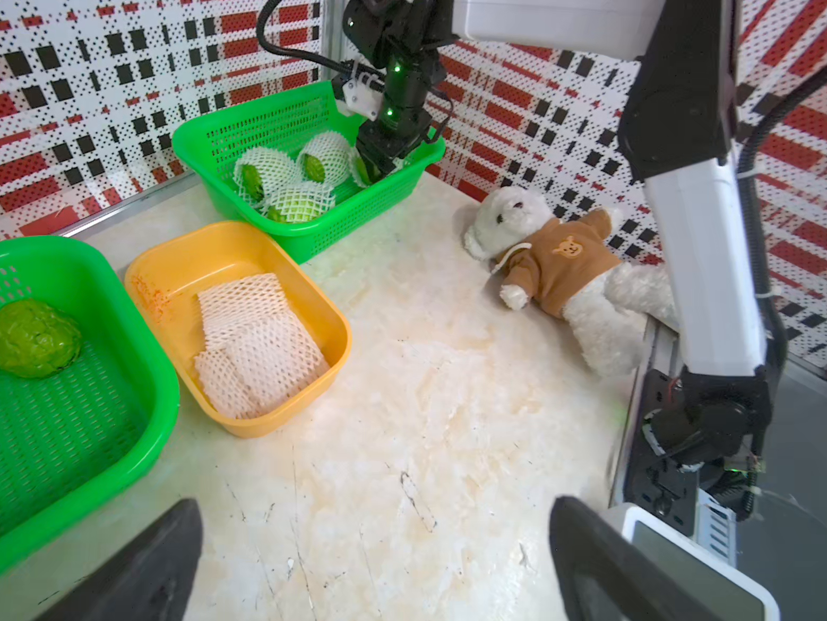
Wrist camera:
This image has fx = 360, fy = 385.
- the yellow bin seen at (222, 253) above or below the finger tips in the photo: above
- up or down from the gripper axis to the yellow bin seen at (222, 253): down
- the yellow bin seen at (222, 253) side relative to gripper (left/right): left
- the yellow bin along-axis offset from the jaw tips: 0.390m
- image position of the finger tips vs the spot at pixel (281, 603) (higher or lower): higher
